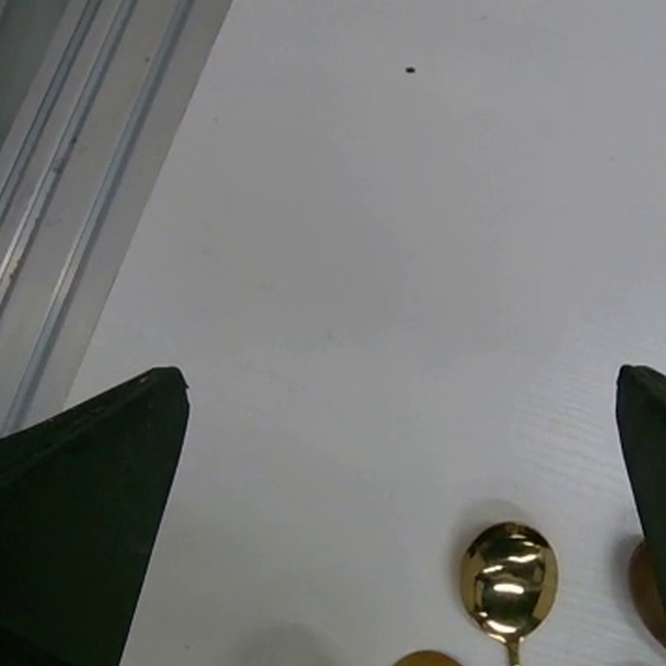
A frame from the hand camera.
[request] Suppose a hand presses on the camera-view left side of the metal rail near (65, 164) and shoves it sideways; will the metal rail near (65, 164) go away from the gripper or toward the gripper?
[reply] toward the gripper
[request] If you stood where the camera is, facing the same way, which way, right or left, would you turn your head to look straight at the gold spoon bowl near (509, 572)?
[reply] right
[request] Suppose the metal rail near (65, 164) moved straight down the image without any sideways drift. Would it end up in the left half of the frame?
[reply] yes
